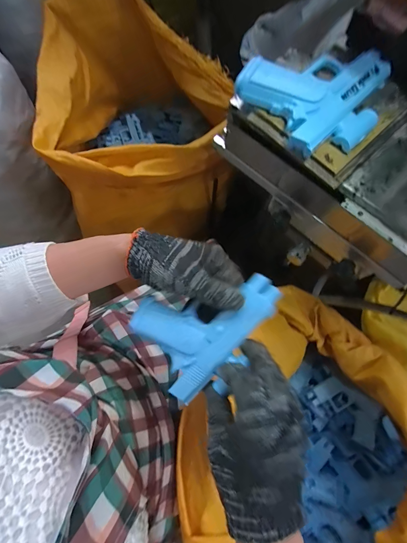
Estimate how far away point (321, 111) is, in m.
0.244
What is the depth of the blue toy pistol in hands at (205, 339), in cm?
27.2
